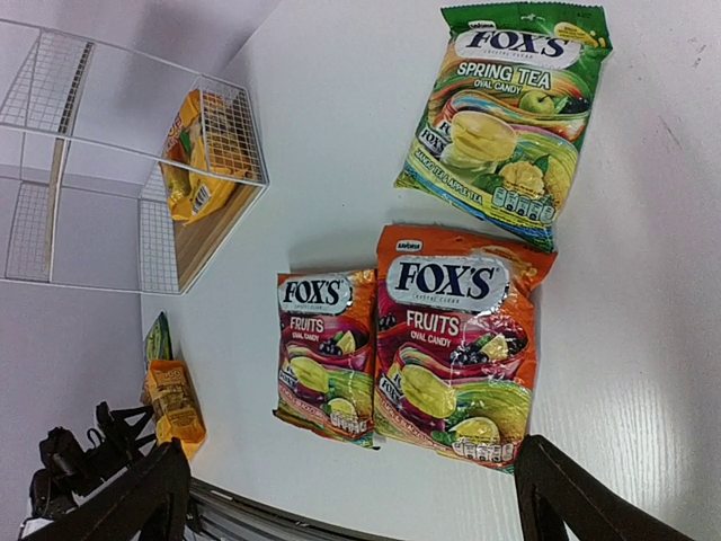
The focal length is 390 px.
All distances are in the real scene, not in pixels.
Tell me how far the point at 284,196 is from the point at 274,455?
1.002ft

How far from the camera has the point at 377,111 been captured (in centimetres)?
33.3

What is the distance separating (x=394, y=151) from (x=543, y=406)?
0.753ft

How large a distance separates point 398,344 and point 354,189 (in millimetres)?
152

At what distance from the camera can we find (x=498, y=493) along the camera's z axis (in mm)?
229

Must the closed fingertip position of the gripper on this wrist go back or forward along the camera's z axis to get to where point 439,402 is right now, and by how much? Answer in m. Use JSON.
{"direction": "forward", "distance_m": 0.136}

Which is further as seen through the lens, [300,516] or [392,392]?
[300,516]

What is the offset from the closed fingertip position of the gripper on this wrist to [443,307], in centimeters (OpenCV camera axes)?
(5.6, -3.0, 14.0)

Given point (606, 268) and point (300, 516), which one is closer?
point (606, 268)

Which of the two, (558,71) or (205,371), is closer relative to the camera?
(558,71)

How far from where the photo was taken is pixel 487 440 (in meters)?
0.214

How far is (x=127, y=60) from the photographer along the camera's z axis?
0.554 metres

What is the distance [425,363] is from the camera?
0.243 metres

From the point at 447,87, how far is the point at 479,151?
57mm

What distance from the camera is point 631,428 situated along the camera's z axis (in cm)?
17.3

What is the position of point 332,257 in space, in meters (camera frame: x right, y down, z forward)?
(-0.019, -0.013, 0.363)

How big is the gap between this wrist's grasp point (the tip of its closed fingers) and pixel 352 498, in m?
0.287

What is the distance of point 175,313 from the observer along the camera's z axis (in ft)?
2.209

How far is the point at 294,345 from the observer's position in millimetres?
341

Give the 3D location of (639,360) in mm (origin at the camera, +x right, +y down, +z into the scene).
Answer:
(164, 51, 176)

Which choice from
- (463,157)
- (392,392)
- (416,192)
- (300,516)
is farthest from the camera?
(300,516)

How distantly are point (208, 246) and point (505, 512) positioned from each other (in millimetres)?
501

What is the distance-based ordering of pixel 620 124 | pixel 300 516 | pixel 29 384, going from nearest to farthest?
pixel 620 124 → pixel 300 516 → pixel 29 384

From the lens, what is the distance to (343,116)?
1.206 ft

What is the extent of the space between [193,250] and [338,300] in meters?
0.379

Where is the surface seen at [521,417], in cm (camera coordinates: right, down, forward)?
(10.3, 9.0, 21.1)

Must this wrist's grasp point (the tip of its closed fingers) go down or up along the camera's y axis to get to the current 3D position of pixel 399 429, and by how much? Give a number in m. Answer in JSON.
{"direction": "down", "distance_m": 0.065}
